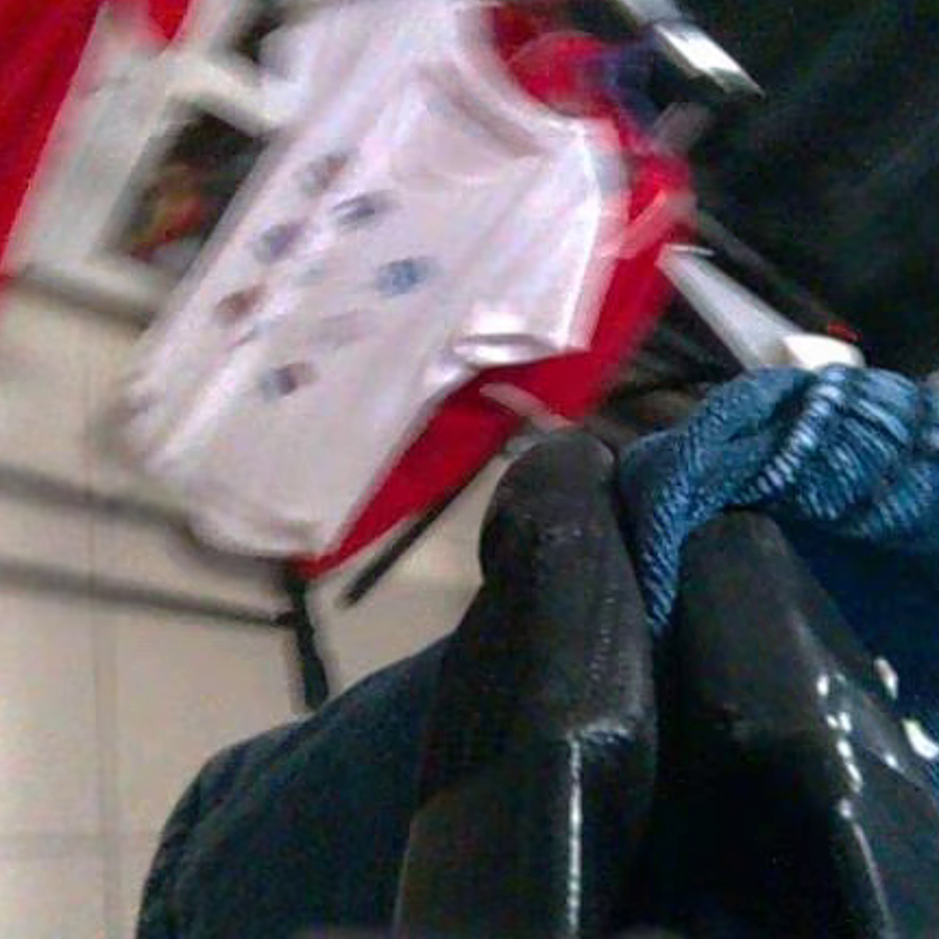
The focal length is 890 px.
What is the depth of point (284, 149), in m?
0.865
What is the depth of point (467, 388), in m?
0.918
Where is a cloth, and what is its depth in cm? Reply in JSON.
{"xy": [410, 247], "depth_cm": 86.6}
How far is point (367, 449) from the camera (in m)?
0.927
